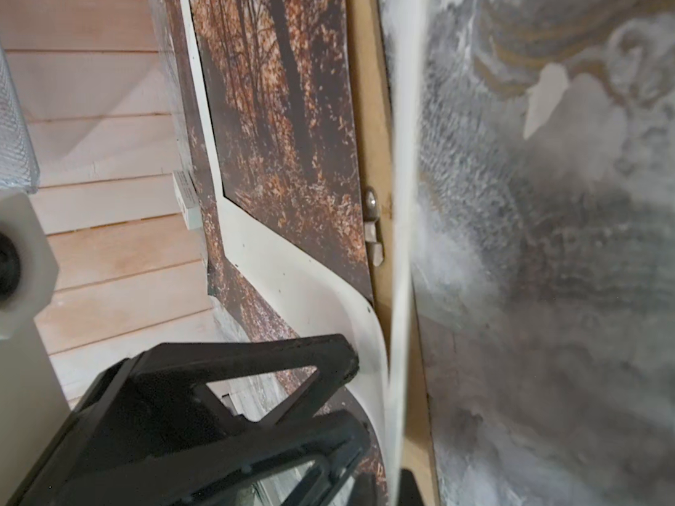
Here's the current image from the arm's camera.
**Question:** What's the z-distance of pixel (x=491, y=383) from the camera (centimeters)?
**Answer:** approx. 9.9 cm

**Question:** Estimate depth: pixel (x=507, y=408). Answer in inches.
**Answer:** approx. 3.8 in

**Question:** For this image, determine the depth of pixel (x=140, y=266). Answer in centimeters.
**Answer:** approx. 57.8 cm

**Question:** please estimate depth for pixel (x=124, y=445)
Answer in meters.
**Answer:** approx. 0.144 m

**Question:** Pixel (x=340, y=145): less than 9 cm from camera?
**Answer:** no

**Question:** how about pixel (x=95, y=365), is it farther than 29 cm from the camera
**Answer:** yes

